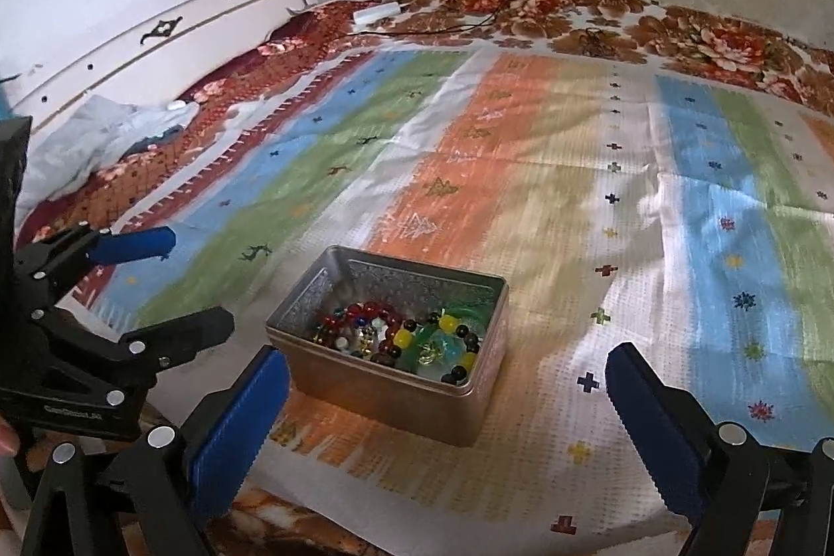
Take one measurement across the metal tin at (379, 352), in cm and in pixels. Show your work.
True size ≈ 11.1 cm
Endpoints: (361, 414), (408, 260)
Apparent size = √((408 − 361)² + (414 − 260)²) = 161 px
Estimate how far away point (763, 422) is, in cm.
20.8
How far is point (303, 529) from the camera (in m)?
0.173
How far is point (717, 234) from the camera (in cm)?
36.9
